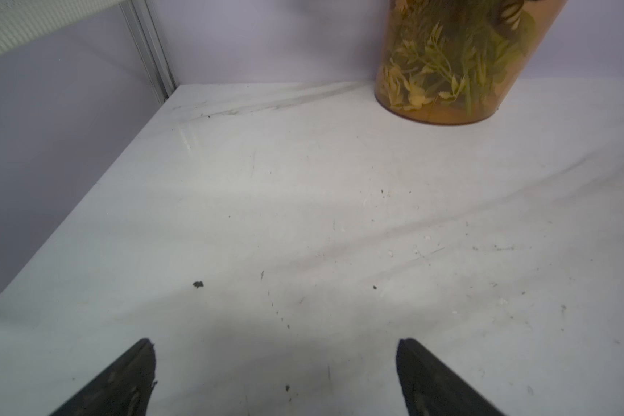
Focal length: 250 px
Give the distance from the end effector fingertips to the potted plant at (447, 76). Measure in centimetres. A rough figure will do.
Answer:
About 29 centimetres
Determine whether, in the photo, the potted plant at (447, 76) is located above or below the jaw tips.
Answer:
Above
